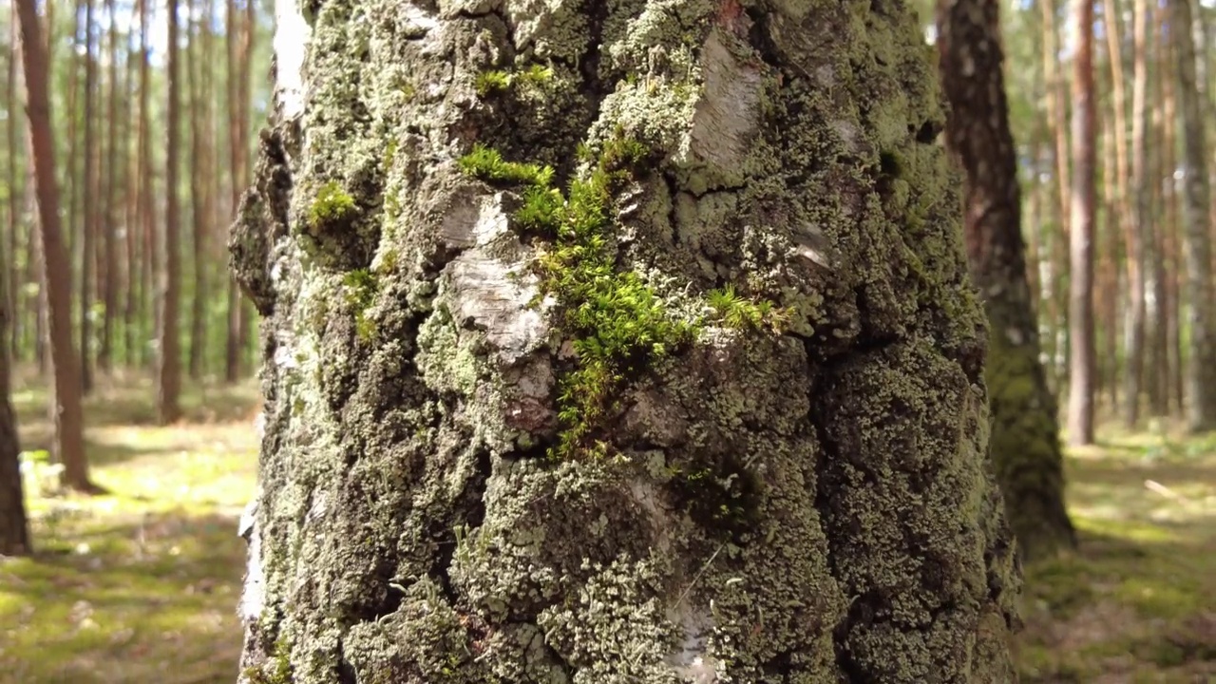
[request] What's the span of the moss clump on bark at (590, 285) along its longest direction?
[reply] 13.0 cm
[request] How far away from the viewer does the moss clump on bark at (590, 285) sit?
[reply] 43.2 cm
